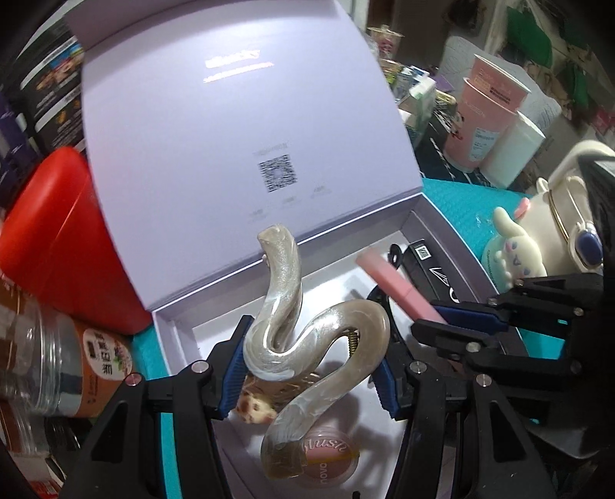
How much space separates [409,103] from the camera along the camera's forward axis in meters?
0.195

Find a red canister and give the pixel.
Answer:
(57, 237)

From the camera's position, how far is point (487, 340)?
0.299 ft

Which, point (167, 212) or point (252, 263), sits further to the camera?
point (252, 263)

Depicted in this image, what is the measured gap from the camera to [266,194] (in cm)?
13.4

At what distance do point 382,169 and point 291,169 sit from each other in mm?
68

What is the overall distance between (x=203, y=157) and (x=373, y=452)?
237 millimetres

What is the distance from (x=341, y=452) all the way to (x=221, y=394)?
12.0 centimetres

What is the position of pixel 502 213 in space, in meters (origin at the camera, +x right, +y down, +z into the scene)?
(0.160, -0.038, 0.140)

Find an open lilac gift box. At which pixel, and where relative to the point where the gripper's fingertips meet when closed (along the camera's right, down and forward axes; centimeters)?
[434,230], offset (10.9, -5.9, 4.6)

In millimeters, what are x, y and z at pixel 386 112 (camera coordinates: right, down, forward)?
(61, -112, 147)

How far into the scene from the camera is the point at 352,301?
10.0cm

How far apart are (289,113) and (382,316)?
12.7 centimetres

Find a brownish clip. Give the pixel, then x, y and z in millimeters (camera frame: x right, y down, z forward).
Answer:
(253, 406), at (-34, 94, 127)

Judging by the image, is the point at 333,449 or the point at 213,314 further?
the point at 213,314

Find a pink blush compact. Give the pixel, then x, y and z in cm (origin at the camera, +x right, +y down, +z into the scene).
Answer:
(330, 457), at (1.7, 13.9, 12.1)

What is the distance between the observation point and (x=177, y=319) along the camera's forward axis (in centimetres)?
14.8

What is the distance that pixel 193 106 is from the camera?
108 millimetres

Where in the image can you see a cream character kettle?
[554, 230]

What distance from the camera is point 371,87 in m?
0.139

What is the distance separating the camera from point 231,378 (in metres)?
0.074

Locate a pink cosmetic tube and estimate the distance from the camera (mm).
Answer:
(395, 291), 142 mm

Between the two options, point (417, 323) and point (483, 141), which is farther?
point (483, 141)
